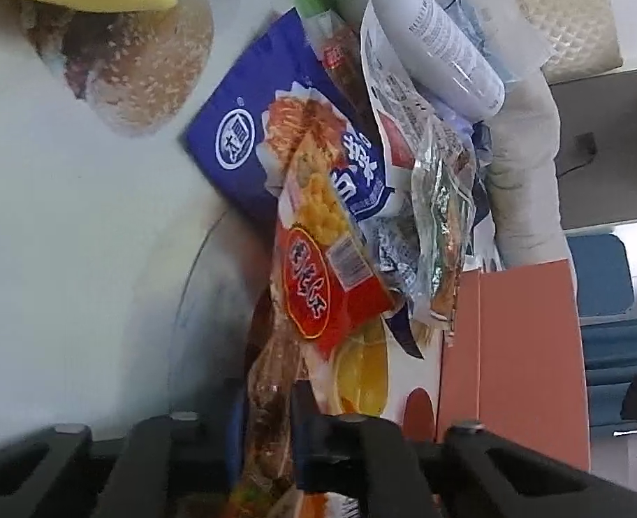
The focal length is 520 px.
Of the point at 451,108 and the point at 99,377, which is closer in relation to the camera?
the point at 99,377

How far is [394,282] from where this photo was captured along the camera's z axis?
0.746 ft

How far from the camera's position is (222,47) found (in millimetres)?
198

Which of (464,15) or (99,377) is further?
(464,15)

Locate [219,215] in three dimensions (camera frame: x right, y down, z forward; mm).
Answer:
(-34, -15, 179)

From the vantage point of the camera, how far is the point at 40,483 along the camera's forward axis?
67 millimetres

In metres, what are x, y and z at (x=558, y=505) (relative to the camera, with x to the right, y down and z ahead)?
(0.036, 0.036, 0.065)

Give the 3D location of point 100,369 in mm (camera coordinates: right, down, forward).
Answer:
(-53, 27, 120)

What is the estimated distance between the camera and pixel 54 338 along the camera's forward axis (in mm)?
109

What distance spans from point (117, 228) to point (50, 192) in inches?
0.94

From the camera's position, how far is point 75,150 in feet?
0.411

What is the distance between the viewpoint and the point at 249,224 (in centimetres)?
19.4

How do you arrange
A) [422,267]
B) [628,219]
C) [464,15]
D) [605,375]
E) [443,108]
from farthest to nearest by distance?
[605,375] > [628,219] > [464,15] > [443,108] > [422,267]

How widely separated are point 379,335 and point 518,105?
49.3 centimetres

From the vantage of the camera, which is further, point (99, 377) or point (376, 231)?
point (376, 231)

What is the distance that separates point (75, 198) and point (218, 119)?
0.076m

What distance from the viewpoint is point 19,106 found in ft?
0.357

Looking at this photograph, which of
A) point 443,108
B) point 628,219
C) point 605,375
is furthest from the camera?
point 605,375

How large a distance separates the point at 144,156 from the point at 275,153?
0.068 meters

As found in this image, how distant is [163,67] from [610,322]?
268.0 cm

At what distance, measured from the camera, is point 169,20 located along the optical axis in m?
0.169

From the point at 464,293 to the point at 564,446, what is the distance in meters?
0.170

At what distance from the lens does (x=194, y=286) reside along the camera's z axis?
0.528 ft
